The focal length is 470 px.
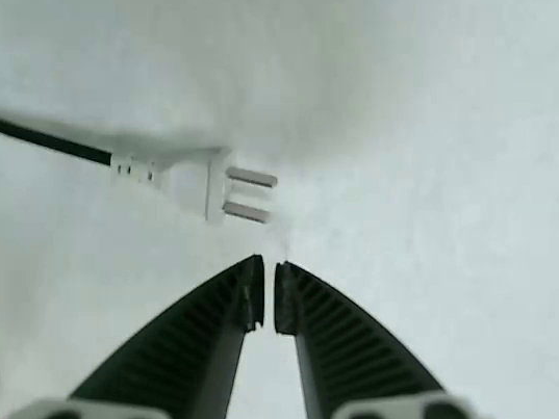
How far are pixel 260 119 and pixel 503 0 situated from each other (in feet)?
0.229

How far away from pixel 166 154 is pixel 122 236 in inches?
1.65

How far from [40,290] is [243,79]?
132 millimetres

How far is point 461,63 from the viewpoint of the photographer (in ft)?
0.407

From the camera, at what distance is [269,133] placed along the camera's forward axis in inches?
5.66

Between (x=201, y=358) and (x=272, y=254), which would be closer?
(x=201, y=358)

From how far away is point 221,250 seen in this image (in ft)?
0.564

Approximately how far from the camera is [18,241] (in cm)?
18.8

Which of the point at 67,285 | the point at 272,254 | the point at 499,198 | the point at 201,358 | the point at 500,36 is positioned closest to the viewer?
the point at 201,358

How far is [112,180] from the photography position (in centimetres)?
16.4

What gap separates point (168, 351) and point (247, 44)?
8.4 centimetres

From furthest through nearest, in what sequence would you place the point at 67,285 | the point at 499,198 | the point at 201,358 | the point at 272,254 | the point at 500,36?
the point at 67,285, the point at 272,254, the point at 499,198, the point at 500,36, the point at 201,358

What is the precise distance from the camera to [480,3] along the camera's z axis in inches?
4.56

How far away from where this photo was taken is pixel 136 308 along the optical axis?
7.72 inches

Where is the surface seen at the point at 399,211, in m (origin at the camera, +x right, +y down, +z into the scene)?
(0.038, 0.001, 0.150)

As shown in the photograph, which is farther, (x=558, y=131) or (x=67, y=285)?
(x=67, y=285)

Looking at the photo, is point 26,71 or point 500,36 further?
point 26,71

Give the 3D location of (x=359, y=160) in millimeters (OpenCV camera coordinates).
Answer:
(24, -15, 143)

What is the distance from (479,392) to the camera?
187 millimetres

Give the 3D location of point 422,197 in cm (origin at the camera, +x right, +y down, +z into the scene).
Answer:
(4.4, -0.4, 14.6)

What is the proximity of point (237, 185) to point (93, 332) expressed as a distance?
0.347 ft

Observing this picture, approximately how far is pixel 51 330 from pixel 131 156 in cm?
10.5

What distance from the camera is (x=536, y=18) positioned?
0.379ft
